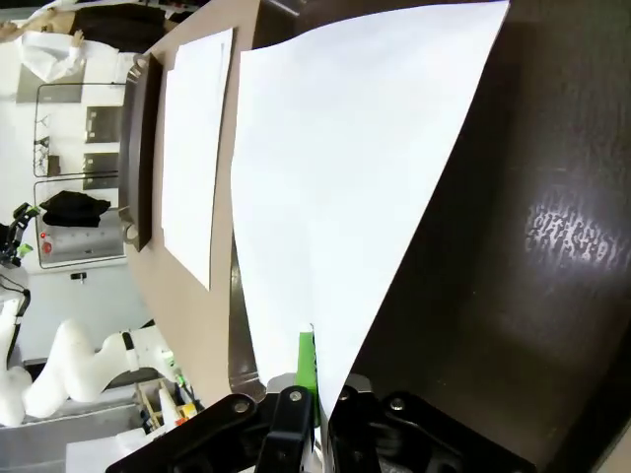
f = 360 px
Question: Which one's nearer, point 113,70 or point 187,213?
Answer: point 187,213

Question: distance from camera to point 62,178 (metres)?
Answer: 3.54

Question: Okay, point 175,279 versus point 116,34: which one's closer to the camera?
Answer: point 175,279

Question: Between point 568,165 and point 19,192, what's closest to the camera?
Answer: point 568,165

